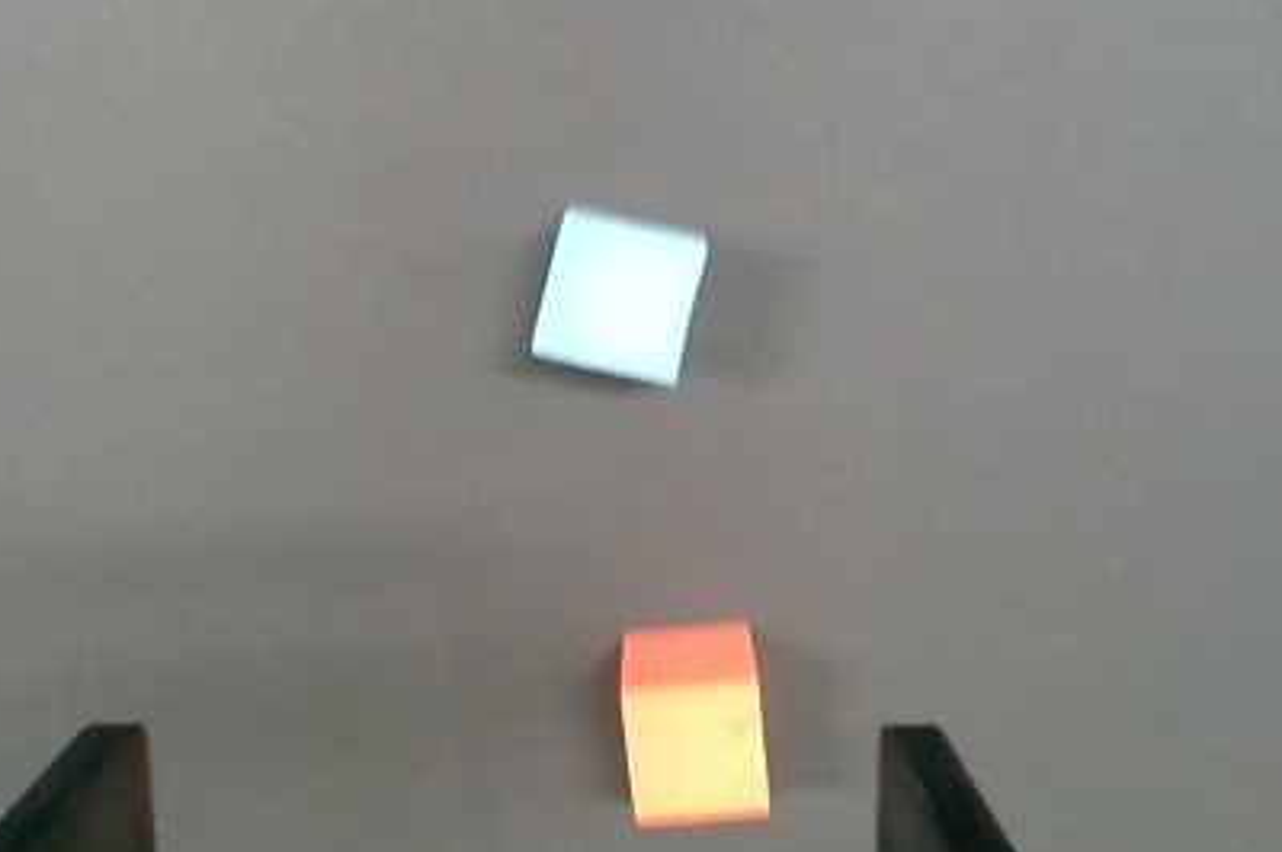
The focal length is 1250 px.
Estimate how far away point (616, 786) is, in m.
0.61
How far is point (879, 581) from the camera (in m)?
0.58
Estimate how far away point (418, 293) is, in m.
0.58
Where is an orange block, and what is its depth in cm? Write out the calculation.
Pixel: (693, 722)
Edge pixels: (684, 625), (701, 823)
Span in the image = √((701 − 684)² + (823 − 625)²) = 199 px
Real span ≈ 8.8 cm
Distance from the camera = focal length × real span ÷ span in the image = 1250 × 8.8 ÷ 199 = 55.3 cm
